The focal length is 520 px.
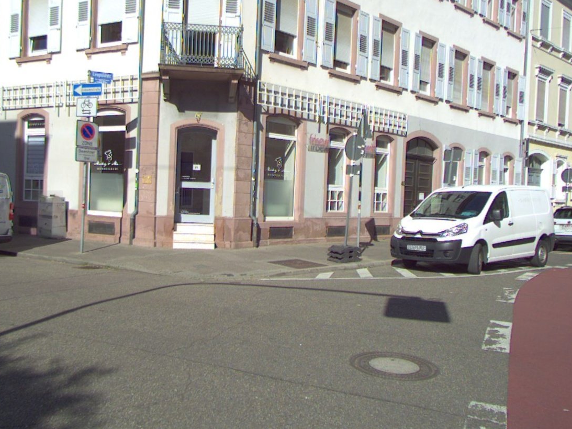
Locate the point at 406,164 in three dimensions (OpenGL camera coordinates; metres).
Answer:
(4.12, 1.68, -18.62)

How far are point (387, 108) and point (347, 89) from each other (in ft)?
6.80

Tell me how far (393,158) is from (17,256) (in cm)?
1232

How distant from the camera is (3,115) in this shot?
15030mm

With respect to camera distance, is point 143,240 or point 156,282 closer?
point 156,282

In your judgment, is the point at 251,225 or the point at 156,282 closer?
the point at 156,282

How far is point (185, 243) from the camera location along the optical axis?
12778 mm

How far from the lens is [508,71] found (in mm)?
23585

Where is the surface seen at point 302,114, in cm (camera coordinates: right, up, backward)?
(43, 274, -1487)

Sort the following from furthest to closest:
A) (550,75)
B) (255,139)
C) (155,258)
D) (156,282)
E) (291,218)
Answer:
(550,75), (291,218), (255,139), (155,258), (156,282)

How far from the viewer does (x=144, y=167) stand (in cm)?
1293

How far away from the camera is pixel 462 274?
1084 cm

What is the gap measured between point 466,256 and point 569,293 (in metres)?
2.26

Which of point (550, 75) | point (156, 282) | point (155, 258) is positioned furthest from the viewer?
point (550, 75)

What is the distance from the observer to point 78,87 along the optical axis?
11.8m

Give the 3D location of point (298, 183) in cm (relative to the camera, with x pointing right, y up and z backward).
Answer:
(32, 86, -1509)

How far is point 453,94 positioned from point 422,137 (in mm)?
2236

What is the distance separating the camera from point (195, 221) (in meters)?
13.5

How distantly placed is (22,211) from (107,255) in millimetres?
5437

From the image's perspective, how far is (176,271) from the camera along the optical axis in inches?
397

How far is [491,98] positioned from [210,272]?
17.6 metres

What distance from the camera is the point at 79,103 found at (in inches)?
459
